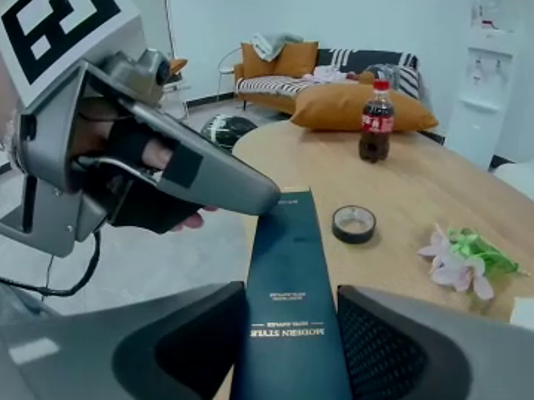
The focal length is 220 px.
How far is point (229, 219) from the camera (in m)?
0.976
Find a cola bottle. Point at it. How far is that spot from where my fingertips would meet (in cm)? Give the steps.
Where the fingertips would meet: at (277, 280), depth ~ 10.7 cm
Cola bottle: at (377, 115), depth ~ 38.0 cm
Forward = object depth - fingertip depth = 38.0 - 10.7 = 27.3 cm
Right of the fingertips ~ 16.0 cm
Down from the fingertips ~ -15.9 cm
Distance = sqrt(forward**2 + right**2 + down**2) = sqrt(27.3**2 + 16.0**2 + (-15.9)**2) = 35.4 cm
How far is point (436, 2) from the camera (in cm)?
112.2
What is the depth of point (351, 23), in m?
1.674
